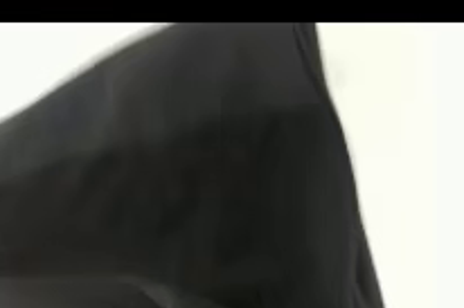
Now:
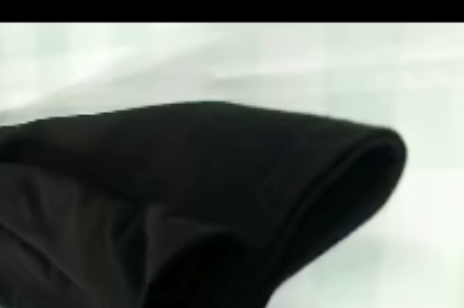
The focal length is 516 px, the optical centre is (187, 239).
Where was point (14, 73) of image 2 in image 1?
out of view
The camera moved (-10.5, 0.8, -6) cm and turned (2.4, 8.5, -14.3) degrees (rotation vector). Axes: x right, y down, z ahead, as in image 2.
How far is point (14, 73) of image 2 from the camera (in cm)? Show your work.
Match in image 1: out of view, so can't triangulate
Depth by eye: about 42.1 cm
